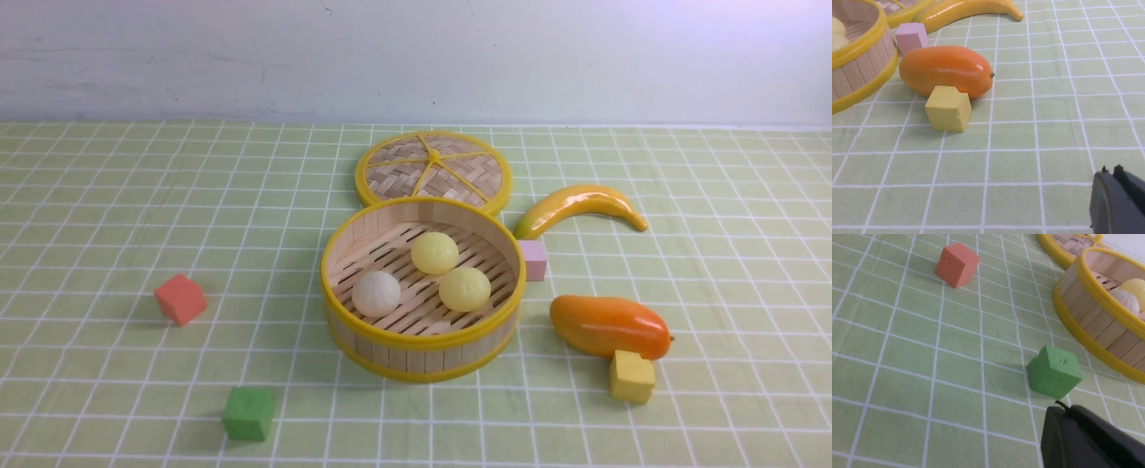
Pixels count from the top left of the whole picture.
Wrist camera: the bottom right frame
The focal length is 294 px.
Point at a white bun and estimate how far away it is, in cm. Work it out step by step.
Position in the image: (1126, 302)
Edge pixels: (1114, 288), (1139, 310)
Span in pixels = √((1139 - 1114)² + (310 - 288)²) = 33 px
Actual span ≈ 4.0 cm
Distance = focal length · actual span / span in pixels = 294 · 4.0 / 33 = 35.6 cm
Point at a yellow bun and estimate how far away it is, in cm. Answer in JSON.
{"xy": [1139, 290], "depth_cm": 41.6}
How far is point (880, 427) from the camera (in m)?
0.20
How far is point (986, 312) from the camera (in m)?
0.34
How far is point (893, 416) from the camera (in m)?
0.21
